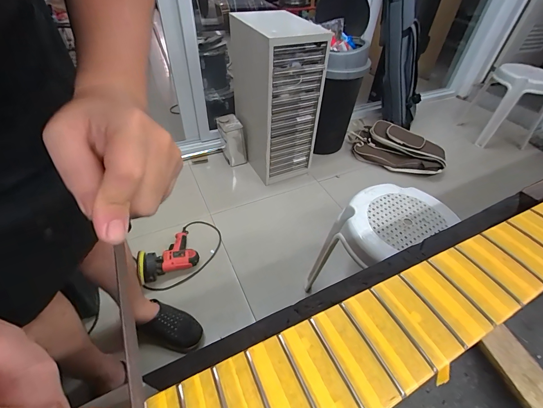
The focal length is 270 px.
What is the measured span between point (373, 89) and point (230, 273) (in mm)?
1873

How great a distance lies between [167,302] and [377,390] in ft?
3.196

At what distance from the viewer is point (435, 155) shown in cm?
153.8

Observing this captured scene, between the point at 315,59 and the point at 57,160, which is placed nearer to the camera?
the point at 57,160

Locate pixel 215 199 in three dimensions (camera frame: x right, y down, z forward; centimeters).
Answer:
(-32.4, -2.7, 160.3)

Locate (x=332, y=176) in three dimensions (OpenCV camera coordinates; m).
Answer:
(0.353, -0.162, 1.580)

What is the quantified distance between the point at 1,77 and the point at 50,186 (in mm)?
155

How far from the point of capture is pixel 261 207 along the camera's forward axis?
156.2 centimetres

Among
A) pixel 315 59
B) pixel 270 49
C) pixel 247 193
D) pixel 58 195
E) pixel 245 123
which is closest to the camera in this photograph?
pixel 58 195

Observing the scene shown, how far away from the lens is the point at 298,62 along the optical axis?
109.0 centimetres

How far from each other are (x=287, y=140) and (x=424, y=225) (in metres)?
0.801

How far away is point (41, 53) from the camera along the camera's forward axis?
387 mm

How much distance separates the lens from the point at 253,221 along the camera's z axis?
1546 mm

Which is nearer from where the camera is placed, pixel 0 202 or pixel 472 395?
pixel 472 395

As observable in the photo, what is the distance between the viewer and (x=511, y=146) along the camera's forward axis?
1772 millimetres

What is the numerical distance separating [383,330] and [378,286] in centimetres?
2.6

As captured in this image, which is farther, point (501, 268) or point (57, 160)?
point (57, 160)

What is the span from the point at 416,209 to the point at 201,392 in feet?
2.530

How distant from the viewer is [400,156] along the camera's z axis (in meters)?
1.608

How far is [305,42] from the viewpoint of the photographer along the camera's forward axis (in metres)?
1.069

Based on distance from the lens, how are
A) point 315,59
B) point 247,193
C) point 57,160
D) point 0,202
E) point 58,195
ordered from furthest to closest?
point 247,193 > point 315,59 > point 58,195 > point 0,202 > point 57,160

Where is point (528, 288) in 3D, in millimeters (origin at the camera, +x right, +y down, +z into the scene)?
(156, 51, 163)

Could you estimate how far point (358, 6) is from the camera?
52.06 inches
